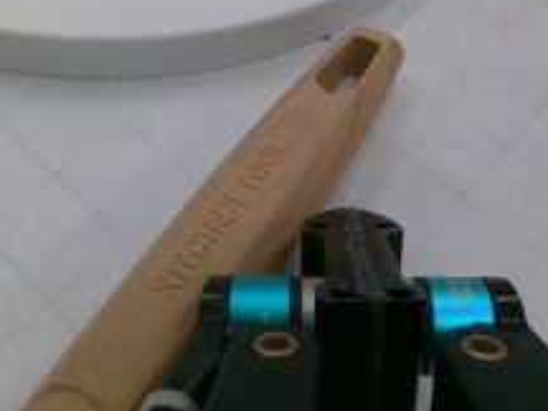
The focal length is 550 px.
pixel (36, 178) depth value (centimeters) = 12
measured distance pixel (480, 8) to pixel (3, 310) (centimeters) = 15
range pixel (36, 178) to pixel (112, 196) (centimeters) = 2
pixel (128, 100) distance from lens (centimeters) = 14
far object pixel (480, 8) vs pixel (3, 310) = pixel (480, 8)
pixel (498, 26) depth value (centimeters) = 16
